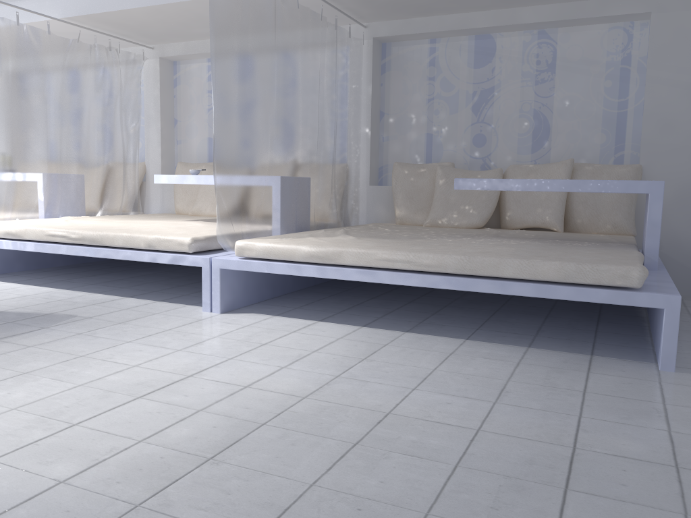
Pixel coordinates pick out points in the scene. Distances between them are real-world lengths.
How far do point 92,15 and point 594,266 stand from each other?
14.0 ft

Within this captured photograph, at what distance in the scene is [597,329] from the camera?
9.89ft

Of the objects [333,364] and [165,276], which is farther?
[165,276]

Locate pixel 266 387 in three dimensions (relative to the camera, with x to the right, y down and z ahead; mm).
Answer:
(-272, 441, 2053)

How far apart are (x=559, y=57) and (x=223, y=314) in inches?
123

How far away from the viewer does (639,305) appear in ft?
7.70

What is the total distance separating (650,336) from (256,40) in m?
2.65

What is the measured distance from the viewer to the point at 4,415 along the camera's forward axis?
176 centimetres

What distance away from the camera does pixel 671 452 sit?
160 cm

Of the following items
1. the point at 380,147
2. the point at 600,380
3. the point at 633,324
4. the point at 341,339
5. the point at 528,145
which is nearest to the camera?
the point at 600,380

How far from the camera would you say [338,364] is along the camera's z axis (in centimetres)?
233

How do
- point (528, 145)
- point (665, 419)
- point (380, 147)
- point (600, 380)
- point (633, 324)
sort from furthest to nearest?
point (380, 147), point (528, 145), point (633, 324), point (600, 380), point (665, 419)

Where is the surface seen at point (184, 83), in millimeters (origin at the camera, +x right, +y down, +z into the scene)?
(-1578, -1724, 5868)

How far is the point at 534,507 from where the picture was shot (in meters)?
1.31

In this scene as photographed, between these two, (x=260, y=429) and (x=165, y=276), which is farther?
(x=165, y=276)

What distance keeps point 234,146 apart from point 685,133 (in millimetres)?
2950

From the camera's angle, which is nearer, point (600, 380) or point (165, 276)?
point (600, 380)

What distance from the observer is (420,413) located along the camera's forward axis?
1848 mm

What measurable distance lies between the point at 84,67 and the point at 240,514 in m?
4.77

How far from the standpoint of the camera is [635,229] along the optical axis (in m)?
4.03

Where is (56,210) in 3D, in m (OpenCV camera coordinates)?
(-2.37, -0.40, 4.91)

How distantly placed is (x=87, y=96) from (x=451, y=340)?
395 cm

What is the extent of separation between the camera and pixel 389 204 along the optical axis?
4.89 meters
